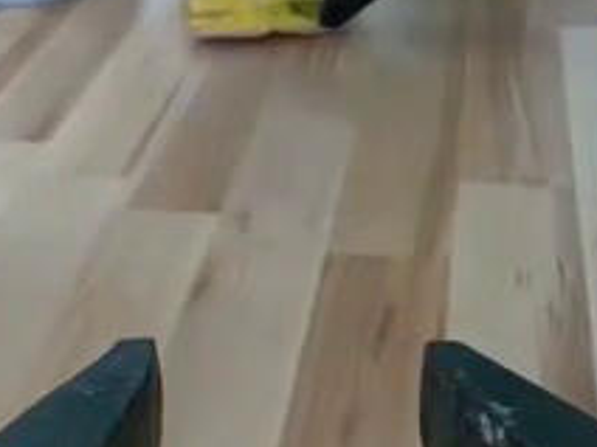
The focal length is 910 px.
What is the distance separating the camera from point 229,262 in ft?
1.079

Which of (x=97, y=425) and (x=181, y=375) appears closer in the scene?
(x=97, y=425)

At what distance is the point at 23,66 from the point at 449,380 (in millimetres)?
416

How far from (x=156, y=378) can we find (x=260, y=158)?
0.287 meters

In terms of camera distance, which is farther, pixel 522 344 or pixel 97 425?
pixel 522 344

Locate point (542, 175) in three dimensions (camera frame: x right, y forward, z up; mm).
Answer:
(93, 363, 18)

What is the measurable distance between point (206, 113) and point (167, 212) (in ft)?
0.252

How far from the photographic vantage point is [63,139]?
403mm

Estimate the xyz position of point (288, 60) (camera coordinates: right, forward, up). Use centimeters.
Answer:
(-0.6, 45.4, 8.1)

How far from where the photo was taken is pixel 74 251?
337 millimetres

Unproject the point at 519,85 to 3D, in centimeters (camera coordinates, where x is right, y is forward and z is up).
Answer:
(9.8, 42.2, 6.2)

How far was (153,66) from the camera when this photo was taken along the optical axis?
459 mm

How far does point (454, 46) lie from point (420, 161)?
0.351 feet

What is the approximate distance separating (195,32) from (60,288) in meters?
0.205

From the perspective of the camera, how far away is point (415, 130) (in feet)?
1.296

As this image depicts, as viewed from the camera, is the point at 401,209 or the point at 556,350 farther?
the point at 401,209

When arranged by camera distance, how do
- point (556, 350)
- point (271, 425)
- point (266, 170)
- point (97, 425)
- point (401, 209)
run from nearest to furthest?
point (97, 425), point (271, 425), point (556, 350), point (401, 209), point (266, 170)

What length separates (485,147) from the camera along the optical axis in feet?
1.253

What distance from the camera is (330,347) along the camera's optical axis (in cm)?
29.2

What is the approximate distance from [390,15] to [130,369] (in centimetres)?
42.0

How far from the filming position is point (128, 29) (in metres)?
0.496

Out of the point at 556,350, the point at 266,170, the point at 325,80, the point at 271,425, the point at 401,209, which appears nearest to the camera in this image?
the point at 271,425

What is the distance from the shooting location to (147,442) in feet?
0.291
